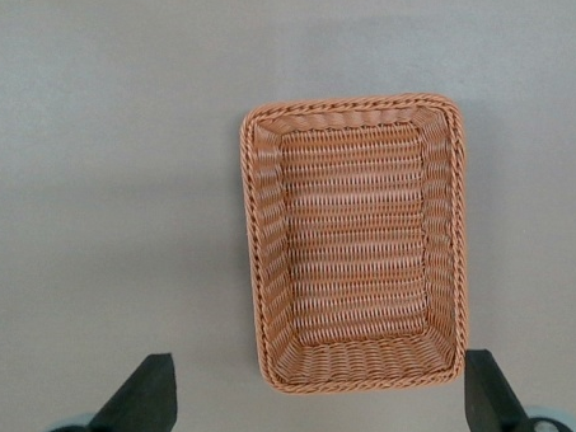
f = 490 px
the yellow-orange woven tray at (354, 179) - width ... 24.2 cm
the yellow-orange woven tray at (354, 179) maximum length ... 34.1 cm
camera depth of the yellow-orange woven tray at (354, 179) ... 60.1 cm
